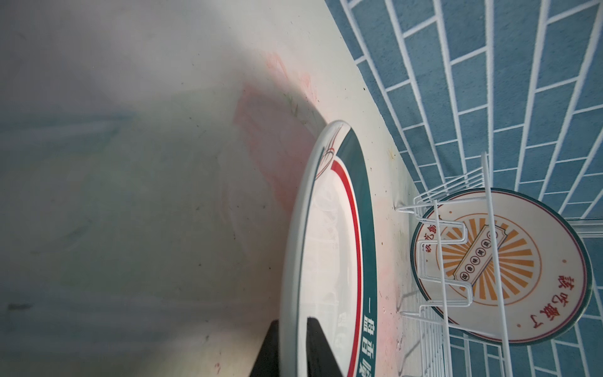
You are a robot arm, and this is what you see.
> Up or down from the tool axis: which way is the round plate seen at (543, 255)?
Down.
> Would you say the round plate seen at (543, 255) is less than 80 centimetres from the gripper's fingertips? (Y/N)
Y.
